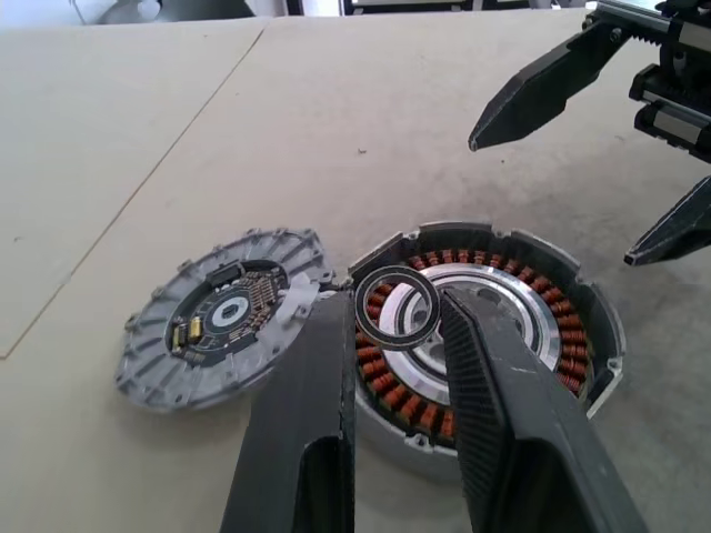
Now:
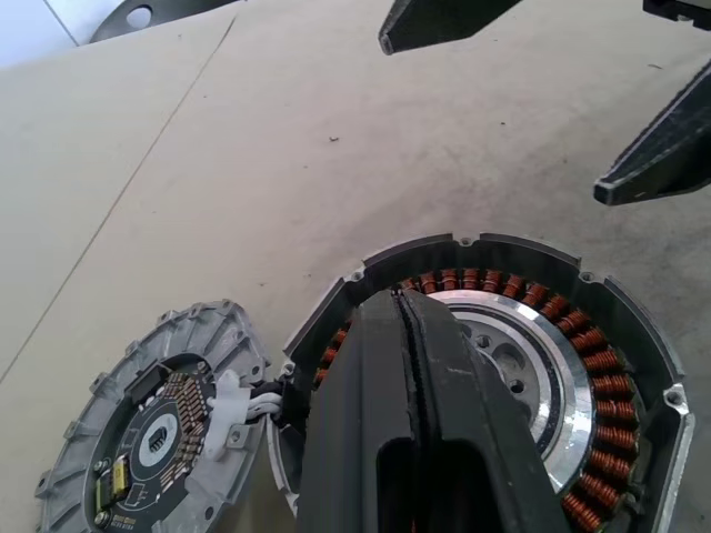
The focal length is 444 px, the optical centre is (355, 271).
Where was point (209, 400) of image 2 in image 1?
[280, 291]
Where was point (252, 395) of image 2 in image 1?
[320, 290]
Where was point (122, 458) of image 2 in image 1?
[198, 318]
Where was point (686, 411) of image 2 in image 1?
[619, 373]
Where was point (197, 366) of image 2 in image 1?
[271, 271]
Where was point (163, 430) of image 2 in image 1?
[235, 306]
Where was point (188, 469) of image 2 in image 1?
[254, 330]
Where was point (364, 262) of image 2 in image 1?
[421, 228]
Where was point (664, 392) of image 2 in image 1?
[608, 360]
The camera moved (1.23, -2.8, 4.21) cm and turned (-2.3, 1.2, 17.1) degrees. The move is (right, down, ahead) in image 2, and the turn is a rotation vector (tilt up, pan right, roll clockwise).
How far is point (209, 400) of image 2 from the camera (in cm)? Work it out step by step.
In image 1: (280, 291)
Lens distortion: small
Without the rotation = (280, 291) rotated by (2.3, -1.2, -17.1) degrees = (277, 296)
Parallax in y = 296 - 400 = -104 px
Pixels from centre = 296 - 271 = 25 px
Depth = (focal length * move down - pixels from centre * move ahead) / parallax = (444 * (-2.8) - 25 * 4.21) / (-104) = (-1243.2 - 105.25) / (-104) = -1348.45 / (-104) = 13.0 cm
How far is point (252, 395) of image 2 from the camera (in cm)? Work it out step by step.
In image 1: (320, 290)
Lens distortion: small
Without the rotation = (320, 290) rotated by (2.3, -1.2, -17.1) degrees = (315, 283)
Parallax in y = 283 - 395 = -112 px
Pixels from centre = 283 - 271 = 12 px
Depth = (focal length * move down - pixels from centre * move ahead) / parallax = (444 * (-2.8) - 12 * 4.21) / (-112) = (-1243.2 - 50.52) / (-112) = -1293.72 / (-112) = 11.6 cm
